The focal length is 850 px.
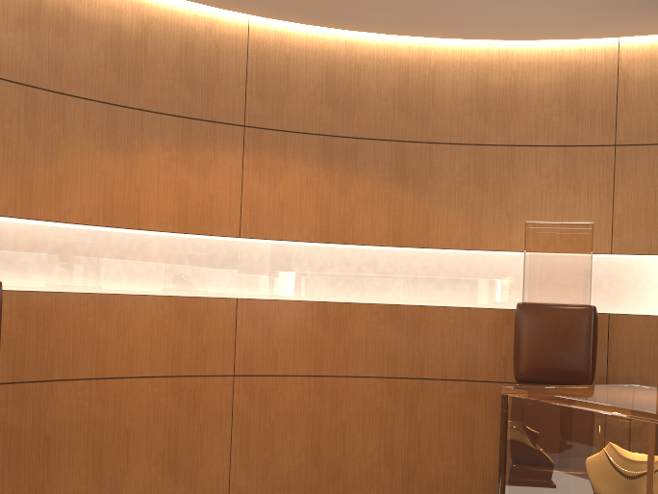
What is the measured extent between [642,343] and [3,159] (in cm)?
418

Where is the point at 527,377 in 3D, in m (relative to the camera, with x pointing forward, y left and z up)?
(5.13, -1.20, -0.79)

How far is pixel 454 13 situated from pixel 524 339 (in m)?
2.10

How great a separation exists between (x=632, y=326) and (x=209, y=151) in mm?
3069

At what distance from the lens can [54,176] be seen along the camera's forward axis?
4.94 meters

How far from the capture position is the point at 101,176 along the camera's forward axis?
16.9ft

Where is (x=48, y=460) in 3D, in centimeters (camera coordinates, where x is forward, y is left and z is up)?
(488, 162, -123)

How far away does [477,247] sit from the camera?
602 centimetres

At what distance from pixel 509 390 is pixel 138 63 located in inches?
140

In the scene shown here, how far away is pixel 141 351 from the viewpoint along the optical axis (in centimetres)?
531

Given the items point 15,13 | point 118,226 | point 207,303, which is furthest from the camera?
point 207,303

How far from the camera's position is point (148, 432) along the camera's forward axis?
5.32 metres

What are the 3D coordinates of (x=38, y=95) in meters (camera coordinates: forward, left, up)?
(4.87, 1.64, 0.85)

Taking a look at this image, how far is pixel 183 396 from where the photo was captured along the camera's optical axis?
5.47m

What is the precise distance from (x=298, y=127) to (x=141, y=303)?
5.31 ft

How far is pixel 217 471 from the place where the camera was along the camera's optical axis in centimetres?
557

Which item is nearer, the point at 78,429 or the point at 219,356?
the point at 78,429

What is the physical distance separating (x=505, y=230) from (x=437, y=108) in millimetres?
989

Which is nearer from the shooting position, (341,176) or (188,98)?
(188,98)

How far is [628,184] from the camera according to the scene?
583cm

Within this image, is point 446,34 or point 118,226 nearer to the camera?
point 118,226

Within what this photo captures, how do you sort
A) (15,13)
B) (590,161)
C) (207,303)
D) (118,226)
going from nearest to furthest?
(15,13) < (118,226) < (207,303) < (590,161)

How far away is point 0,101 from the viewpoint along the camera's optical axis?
15.4 ft
